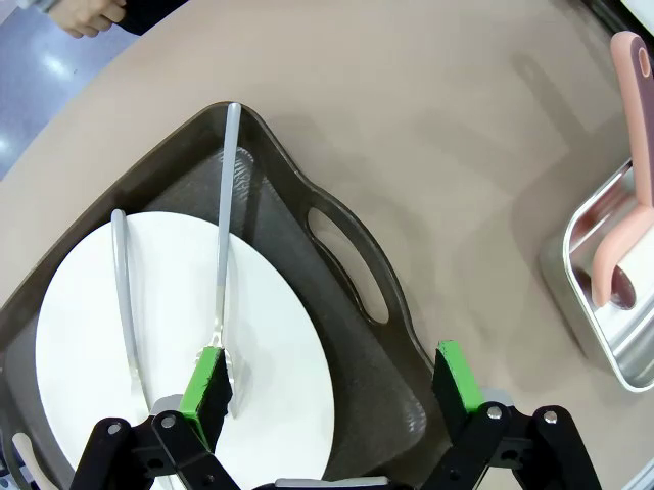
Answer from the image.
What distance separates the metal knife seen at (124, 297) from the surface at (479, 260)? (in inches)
9.8 in.
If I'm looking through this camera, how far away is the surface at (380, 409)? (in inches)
9.1 in.
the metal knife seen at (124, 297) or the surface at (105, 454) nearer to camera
The surface at (105, 454).
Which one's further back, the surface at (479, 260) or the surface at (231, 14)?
The surface at (231, 14).
